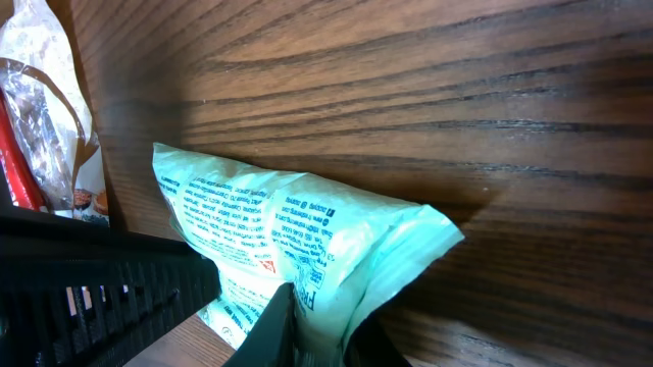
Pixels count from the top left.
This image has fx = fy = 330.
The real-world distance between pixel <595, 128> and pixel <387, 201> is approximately forty-two millimetres.
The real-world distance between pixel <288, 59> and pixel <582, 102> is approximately seventy-five millimetres.
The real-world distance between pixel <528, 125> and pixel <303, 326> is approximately sixty-nine millimetres.
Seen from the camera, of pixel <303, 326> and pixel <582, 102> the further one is pixel <303, 326>.
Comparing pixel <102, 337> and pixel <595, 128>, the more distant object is pixel <102, 337>.
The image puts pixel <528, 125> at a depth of sixty-eight millimetres.
